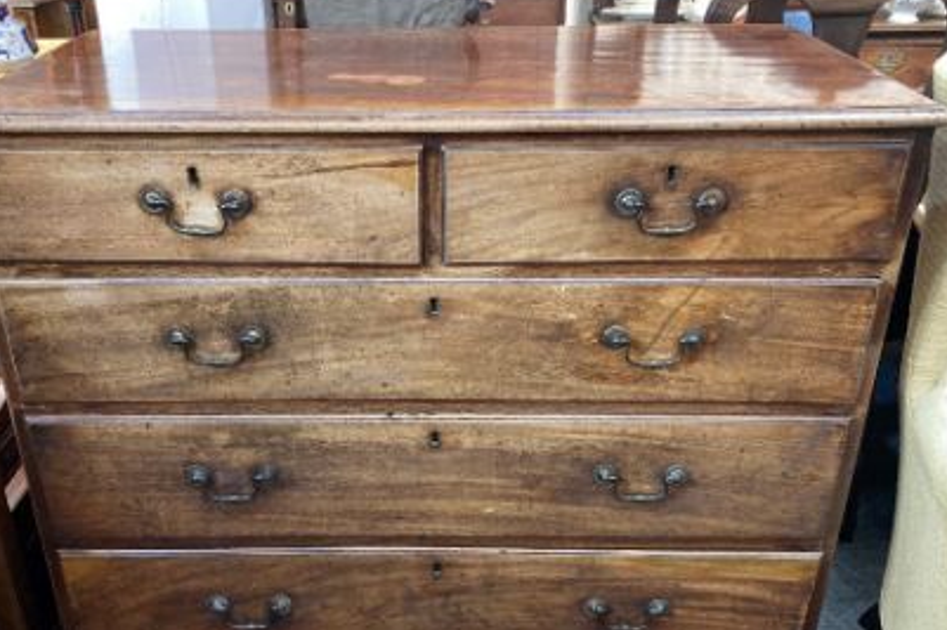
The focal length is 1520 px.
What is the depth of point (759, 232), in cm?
163.9
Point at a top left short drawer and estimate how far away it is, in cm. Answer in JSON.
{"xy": [197, 201], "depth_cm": 162.8}
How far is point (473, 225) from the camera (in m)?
1.640
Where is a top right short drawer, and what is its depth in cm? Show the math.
Position in the image: (671, 199)
Edge pixels: (445, 204), (898, 194)
Apparent size = √((898 - 445)² + (204 - 194)²) = 453 px
Real size ≈ 48.5 cm
Distance = focal length × real size / apparent size = 1520 × 48.5 / 453 = 162.7 cm
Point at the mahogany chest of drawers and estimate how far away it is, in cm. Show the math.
Position in the image: (438, 359)
Edge pixels: (5, 366), (877, 352)
Apparent size = √((877 - 5)² + (366 - 352)²) = 872 px
Real size ≈ 99.8 cm
Distance = focal length × real size / apparent size = 1520 × 99.8 / 872 = 174.0 cm
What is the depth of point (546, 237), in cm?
164.5
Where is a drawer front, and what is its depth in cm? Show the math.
Position in the image: (435, 343)
Edge pixels: (10, 336), (867, 336)
Apparent size = 867 - 10 = 857 px
Real size ≈ 96.6 cm
Distance = focal length × real size / apparent size = 1520 × 96.6 / 857 = 171.3 cm
